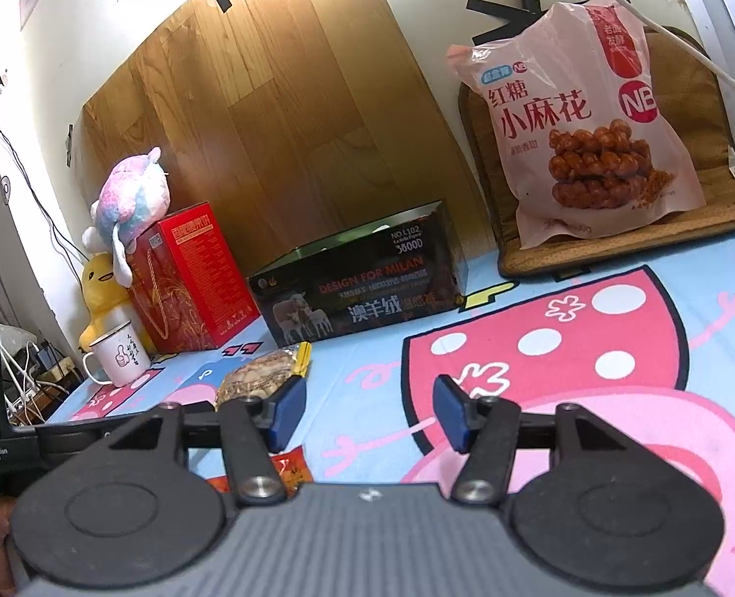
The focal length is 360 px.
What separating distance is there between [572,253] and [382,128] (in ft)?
0.863

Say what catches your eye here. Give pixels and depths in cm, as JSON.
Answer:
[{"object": "red snack packet", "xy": [287, 467], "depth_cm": 19.2}, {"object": "tin", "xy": [362, 291], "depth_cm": 32.8}, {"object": "big pink twist-snack bag", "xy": [587, 130], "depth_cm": 26.4}]

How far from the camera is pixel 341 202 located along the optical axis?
47.5cm

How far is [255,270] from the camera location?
572mm

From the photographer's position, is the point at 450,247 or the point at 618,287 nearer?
the point at 618,287

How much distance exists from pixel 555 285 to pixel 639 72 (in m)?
0.234

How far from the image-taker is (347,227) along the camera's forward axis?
19.37 inches

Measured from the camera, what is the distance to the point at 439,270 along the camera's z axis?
0.301 meters

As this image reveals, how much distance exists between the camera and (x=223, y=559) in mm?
38

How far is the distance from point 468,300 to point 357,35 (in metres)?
0.338

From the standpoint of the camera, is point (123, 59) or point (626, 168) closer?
point (626, 168)

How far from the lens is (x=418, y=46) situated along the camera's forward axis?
0.359 meters

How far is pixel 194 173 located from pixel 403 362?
47.8 centimetres

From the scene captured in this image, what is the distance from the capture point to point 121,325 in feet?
1.646

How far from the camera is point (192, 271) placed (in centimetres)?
46.1

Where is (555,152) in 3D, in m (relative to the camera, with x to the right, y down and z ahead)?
(0.179, -0.138, 0.292)

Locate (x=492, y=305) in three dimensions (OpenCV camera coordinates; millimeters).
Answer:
(102, 6, 285)

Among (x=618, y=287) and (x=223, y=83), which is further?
(x=223, y=83)
